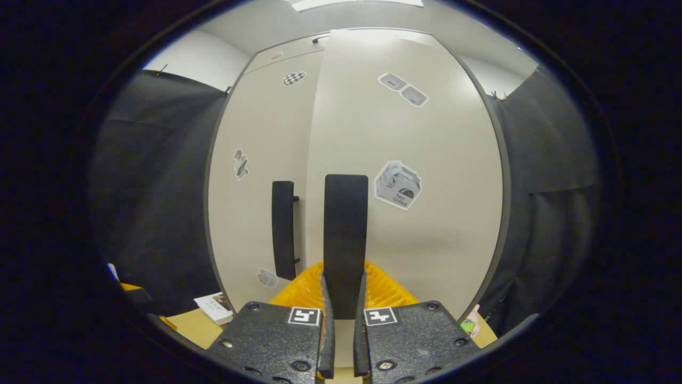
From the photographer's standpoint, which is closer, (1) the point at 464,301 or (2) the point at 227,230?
(1) the point at 464,301

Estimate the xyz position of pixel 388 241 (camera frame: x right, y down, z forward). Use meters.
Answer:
(0.046, 0.052, 0.160)

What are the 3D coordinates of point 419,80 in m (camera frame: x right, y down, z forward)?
(0.100, -0.170, 0.156)

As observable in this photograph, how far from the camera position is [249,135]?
0.244m

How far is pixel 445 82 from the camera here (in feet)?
0.495

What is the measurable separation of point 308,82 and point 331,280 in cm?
32.0

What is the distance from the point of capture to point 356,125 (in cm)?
16.4

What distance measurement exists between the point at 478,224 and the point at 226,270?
0.437 metres

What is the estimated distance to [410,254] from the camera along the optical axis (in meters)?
0.157

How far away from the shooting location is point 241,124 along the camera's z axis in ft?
0.821

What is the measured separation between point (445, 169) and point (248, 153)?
281 millimetres

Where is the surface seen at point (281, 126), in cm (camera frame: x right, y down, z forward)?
(-9.5, -12.1, 23.2)

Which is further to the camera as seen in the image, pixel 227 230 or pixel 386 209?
pixel 227 230

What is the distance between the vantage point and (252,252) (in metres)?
0.243

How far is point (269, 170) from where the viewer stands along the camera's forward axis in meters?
0.233

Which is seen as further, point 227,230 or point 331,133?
point 227,230

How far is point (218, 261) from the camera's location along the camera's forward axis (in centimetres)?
26.5

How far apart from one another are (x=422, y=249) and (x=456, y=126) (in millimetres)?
163

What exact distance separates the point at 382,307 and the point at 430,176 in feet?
0.458

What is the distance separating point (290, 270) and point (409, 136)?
226 millimetres

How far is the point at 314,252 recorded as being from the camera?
16.8cm
